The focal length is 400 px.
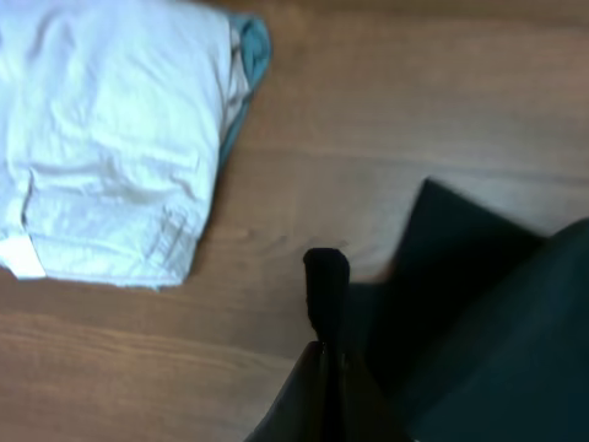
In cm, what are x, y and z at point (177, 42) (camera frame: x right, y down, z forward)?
(-10.5, -16.2, 37.3)

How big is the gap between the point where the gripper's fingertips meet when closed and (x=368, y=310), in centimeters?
30.4

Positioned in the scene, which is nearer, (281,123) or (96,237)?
(96,237)

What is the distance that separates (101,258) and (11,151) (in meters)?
0.12

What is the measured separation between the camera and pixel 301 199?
419 mm

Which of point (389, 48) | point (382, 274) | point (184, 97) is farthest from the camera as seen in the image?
point (389, 48)

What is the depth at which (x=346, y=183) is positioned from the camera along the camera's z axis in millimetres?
412

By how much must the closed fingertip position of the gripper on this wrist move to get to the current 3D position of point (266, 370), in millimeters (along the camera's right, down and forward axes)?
(-35, 117, 311)

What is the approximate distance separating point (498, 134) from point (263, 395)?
358 mm

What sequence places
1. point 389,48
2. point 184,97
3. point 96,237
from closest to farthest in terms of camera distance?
1. point 96,237
2. point 184,97
3. point 389,48

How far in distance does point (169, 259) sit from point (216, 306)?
94mm

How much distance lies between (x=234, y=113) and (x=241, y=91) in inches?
0.88

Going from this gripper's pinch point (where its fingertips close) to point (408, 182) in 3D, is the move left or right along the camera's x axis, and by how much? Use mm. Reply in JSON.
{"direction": "right", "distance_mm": 109}

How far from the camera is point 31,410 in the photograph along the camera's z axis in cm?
44.6

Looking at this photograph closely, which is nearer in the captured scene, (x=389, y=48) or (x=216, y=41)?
(x=216, y=41)

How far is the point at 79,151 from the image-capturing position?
376mm

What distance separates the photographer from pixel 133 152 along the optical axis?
1.223ft

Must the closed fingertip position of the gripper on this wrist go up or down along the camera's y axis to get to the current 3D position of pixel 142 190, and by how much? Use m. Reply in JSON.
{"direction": "up", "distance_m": 0.060}

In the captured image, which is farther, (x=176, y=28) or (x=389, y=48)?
(x=389, y=48)

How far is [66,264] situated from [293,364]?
23.5 cm

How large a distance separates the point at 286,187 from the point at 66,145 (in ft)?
0.67

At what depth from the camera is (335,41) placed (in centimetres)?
43.2

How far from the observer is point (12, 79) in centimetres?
37.9

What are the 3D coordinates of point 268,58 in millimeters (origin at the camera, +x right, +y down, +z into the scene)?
(-28, -177, 439)

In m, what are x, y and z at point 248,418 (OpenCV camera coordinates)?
(-0.045, 0.198, 0.404)

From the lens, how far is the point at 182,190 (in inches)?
14.35

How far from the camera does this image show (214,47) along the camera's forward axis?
1.228 feet
